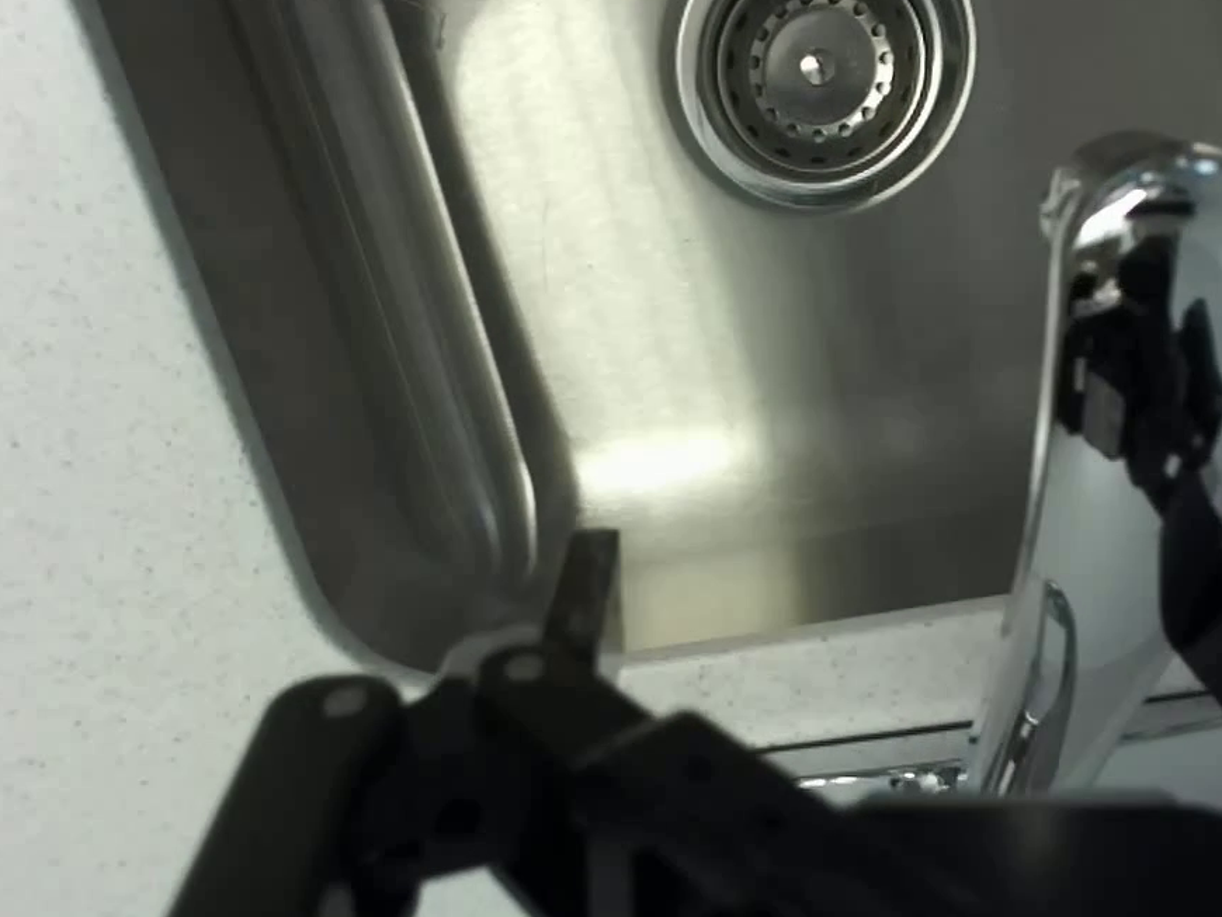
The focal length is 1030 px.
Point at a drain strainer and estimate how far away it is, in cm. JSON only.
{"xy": [829, 30], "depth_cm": 41.3}
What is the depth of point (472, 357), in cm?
43.8
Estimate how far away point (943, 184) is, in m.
0.417
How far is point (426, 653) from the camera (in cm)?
35.3
